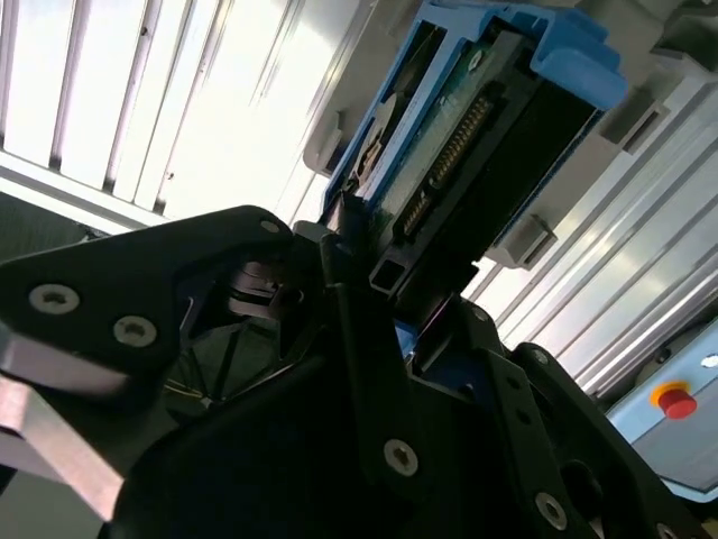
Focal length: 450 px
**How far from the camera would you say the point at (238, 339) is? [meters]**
About 1.447 meters.

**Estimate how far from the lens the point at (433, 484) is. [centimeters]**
Estimated at 6.4 centimeters.

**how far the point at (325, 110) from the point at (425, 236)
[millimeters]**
I get 228 millimeters.

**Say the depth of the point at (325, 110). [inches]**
I'd say 12.3 inches.

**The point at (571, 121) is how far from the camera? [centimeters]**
Roughly 9.4 centimeters from the viewpoint.

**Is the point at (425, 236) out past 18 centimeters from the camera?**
no

